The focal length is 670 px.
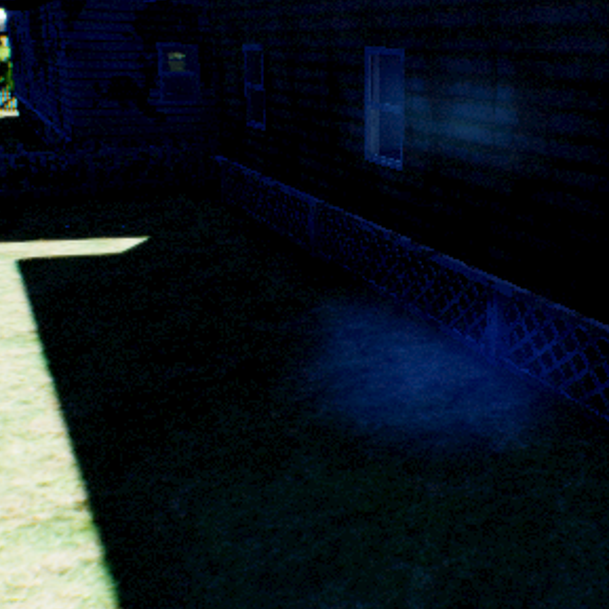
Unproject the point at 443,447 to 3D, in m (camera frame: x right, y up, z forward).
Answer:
(1.33, -1.31, 6.27)

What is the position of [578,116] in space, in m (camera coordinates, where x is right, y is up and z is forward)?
(2.54, 1.74, 5.75)

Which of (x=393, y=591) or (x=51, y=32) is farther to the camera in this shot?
(x=51, y=32)

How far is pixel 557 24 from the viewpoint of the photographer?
577 centimetres

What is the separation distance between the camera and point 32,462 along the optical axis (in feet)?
21.8

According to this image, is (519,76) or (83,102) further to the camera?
(83,102)

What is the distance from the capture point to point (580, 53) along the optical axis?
5577mm

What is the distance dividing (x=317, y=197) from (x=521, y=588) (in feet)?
25.9

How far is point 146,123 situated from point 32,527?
566 inches

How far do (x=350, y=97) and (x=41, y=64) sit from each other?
16.3 meters

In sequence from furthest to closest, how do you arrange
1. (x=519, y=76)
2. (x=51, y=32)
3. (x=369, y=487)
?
(x=51, y=32) → (x=519, y=76) → (x=369, y=487)

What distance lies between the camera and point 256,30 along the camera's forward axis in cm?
1271

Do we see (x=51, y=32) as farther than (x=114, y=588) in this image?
Yes

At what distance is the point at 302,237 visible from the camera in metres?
12.6

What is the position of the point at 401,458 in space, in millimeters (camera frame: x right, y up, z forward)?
(920, -1358, 6181)

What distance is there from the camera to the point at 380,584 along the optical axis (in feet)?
15.9

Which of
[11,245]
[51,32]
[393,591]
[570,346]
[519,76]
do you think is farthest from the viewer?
[51,32]

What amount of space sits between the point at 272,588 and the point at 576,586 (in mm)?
2064

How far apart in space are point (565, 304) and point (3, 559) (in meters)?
5.01

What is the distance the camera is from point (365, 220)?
9958 millimetres

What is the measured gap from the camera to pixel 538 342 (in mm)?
8232

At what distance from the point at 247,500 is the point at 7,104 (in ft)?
118

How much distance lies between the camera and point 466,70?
715 cm
